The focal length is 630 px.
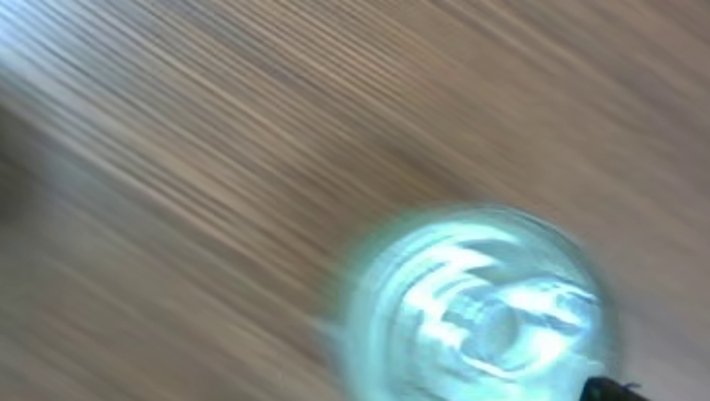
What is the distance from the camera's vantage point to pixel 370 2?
0.656 ft

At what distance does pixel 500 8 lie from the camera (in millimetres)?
209

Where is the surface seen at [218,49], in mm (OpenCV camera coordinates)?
(-42, -47, 190)

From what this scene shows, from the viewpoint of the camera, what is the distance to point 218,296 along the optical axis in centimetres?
19.0

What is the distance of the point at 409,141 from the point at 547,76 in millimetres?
51

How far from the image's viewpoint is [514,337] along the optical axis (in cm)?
20.8

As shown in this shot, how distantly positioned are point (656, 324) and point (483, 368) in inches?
2.36

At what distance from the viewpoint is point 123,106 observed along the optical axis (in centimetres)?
18.4

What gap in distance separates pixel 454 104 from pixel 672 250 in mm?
86

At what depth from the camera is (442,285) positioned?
0.204 metres

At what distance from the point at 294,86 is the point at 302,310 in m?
0.069

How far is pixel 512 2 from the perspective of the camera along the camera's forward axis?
210 millimetres

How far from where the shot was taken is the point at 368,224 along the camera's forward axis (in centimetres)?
20.0

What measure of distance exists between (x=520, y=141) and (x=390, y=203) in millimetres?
47

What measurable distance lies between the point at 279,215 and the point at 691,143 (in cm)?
13.8

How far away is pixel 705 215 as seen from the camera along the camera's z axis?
0.223 metres

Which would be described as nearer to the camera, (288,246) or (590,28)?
(288,246)

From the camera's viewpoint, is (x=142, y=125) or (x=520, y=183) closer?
(x=142, y=125)

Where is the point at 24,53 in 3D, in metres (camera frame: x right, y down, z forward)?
(-0.100, -0.044, 0.178)

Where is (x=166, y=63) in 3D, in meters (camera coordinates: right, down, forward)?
(-0.058, -0.042, 0.187)

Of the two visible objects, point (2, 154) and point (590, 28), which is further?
point (590, 28)
